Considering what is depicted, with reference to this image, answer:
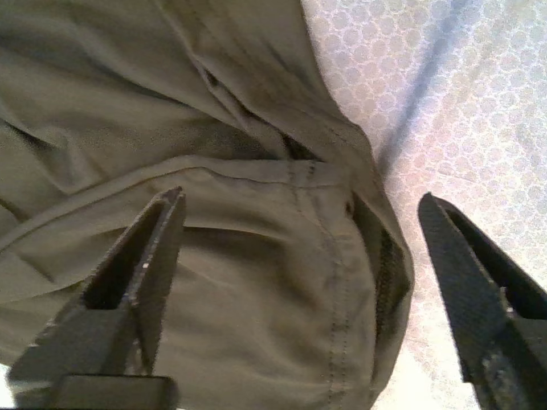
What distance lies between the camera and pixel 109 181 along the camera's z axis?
167 millimetres

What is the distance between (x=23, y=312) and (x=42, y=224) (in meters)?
0.07

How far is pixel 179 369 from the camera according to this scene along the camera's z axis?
20.2 cm

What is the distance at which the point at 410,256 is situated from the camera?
16.8cm

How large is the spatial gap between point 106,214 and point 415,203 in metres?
0.14

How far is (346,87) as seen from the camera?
0.16 metres

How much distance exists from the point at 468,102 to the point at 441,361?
0.472 ft

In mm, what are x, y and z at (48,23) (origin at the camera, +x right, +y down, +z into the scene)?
(-96, -78, 154)

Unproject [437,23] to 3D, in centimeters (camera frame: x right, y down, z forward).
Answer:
(6.8, -7.5, 15.0)

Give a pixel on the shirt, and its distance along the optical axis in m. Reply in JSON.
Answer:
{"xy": [246, 274], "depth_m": 0.172}

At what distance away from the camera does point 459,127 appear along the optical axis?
0.16 metres

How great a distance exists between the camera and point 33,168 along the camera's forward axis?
171 millimetres

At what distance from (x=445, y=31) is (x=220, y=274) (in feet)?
0.47

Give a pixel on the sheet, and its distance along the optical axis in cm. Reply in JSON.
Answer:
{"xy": [503, 113], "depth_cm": 16.2}

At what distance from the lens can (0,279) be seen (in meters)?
0.18

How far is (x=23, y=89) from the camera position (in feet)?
0.52
